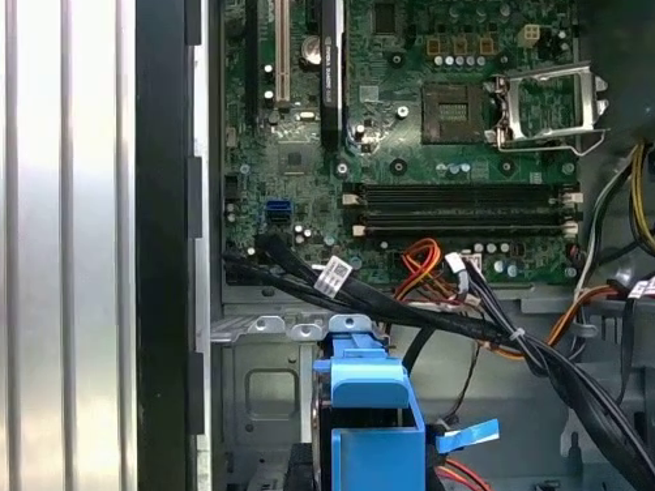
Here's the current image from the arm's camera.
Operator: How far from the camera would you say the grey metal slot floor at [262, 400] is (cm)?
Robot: 36.1 cm
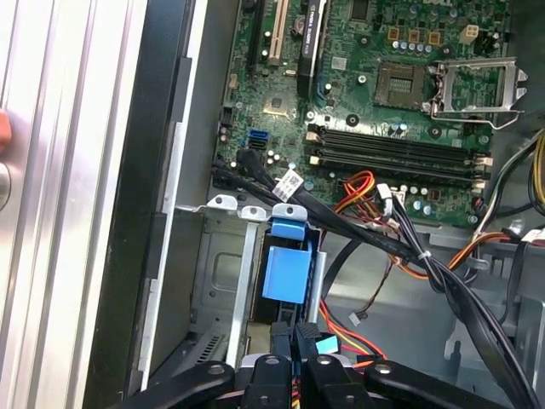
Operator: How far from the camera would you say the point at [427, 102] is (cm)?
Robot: 30.5 cm
